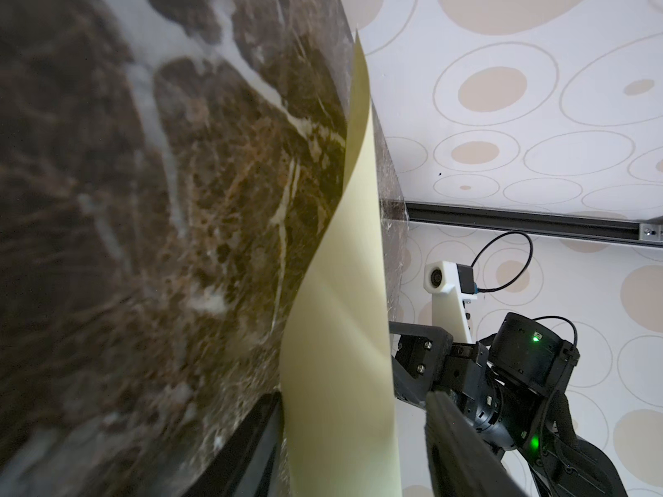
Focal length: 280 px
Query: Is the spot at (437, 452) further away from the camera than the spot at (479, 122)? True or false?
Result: false
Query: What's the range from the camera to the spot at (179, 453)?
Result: 8.5 cm
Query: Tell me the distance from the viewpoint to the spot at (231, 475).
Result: 6.4 cm
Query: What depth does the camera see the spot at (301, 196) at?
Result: 13.2 cm
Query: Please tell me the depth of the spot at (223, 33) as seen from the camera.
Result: 8.1 cm
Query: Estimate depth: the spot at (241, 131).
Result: 9.2 cm
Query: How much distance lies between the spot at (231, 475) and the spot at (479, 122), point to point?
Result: 33.9 cm
